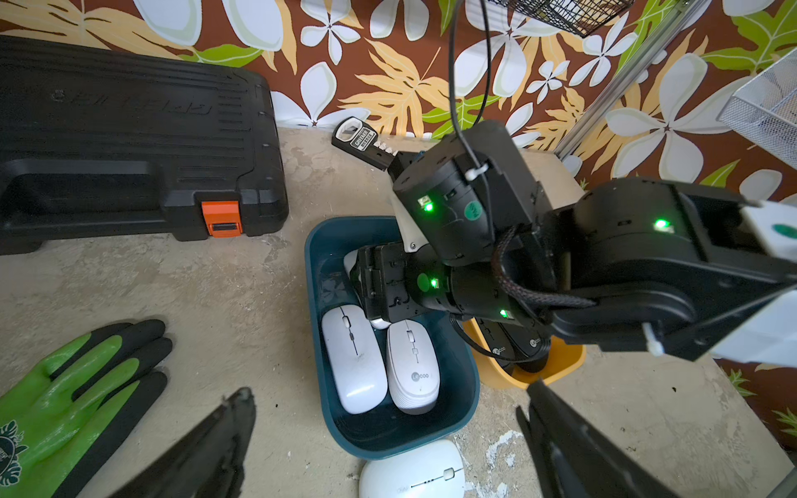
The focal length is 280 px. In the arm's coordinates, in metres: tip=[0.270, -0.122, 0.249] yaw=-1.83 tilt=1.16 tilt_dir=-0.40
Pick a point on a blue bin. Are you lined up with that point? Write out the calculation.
Blue bin: pixel (380, 433)
Where the gripper would land if it went straight down: (322, 454)
Offset right in the image ≈ 0.057 m
Offset up in the image ≈ 0.018 m
Image right, in the arm's axes = (cos(yaw), sin(yaw)) = (cos(-1.83), sin(-1.83)) = (-0.256, -0.967)
Image up, in the arm's axes = (-sin(yaw), cos(yaw)) = (0.967, -0.256)
Move = offset right × image right + offset up × image up = 0.057 × (-0.256, -0.967) + 0.018 × (0.967, -0.256) = (0.003, -0.060) m
Goal = tip + move = (0.270, -0.122) + (0.003, -0.060) = (0.273, -0.182) m
Length of the move = √(0.003² + (-0.060)²) = 0.060 m
Lined up (within 0.02 m)? 0.060 ≥ 0.02, so no
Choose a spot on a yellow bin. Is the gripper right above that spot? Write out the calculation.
Yellow bin: pixel (565, 357)
Where the gripper would land if it went straight down: (322, 454)
Offset right in the image ≈ 0.303 m
Offset up in the image ≈ 0.102 m
Image right, in the arm's axes = (cos(yaw), sin(yaw)) = (cos(-1.83), sin(-1.83)) = (-0.256, -0.967)
Image up, in the arm's axes = (-sin(yaw), cos(yaw)) = (0.967, -0.256)
Move = offset right × image right + offset up × image up = 0.303 × (-0.256, -0.967) + 0.102 × (0.967, -0.256) = (0.021, -0.319) m
Goal = tip + move = (0.270, -0.122) + (0.021, -0.319) = (0.291, -0.441) m
Length of the move = √(0.021² + (-0.319)²) = 0.320 m
Lined up (within 0.02 m)? 0.320 ≥ 0.02, so no
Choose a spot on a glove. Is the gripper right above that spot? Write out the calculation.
Glove: pixel (76, 407)
Where the gripper would land if it went straight down: (322, 454)
Offset right in the image ≈ -0.202 m
Offset up in the image ≈ 0.025 m
Image right, in the arm's axes = (cos(yaw), sin(yaw)) = (cos(-1.83), sin(-1.83)) = (-0.256, -0.967)
Image up, in the arm's axes = (-sin(yaw), cos(yaw)) = (0.967, -0.256)
Move = offset right × image right + offset up × image up = -0.202 × (-0.256, -0.967) + 0.025 × (0.967, -0.256) = (0.076, 0.189) m
Goal = tip + move = (0.270, -0.122) + (0.076, 0.189) = (0.346, 0.067) m
Length of the move = √(0.076² + 0.189²) = 0.204 m
Lined up (within 0.02 m)? 0.204 ≥ 0.02, so no
